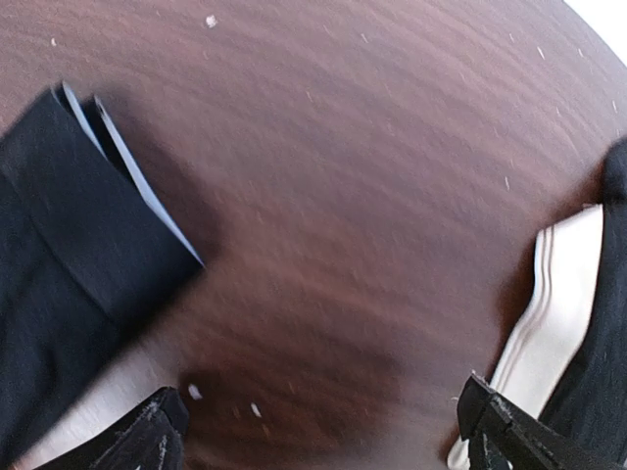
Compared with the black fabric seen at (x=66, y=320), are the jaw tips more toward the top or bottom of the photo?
bottom
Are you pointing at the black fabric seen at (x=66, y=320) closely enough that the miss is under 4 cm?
no
